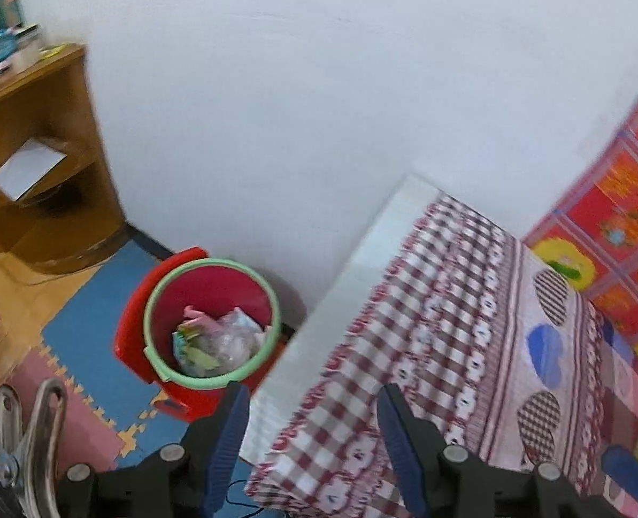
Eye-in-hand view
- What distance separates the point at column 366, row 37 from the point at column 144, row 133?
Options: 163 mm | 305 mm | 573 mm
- 573 mm
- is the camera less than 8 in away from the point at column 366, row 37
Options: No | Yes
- No
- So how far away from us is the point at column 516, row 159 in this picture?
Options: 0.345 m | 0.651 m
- 0.345 m
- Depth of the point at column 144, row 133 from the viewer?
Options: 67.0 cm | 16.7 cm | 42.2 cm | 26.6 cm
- 67.0 cm
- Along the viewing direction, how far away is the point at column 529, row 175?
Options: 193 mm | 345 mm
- 345 mm
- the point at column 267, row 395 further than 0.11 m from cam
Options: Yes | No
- Yes
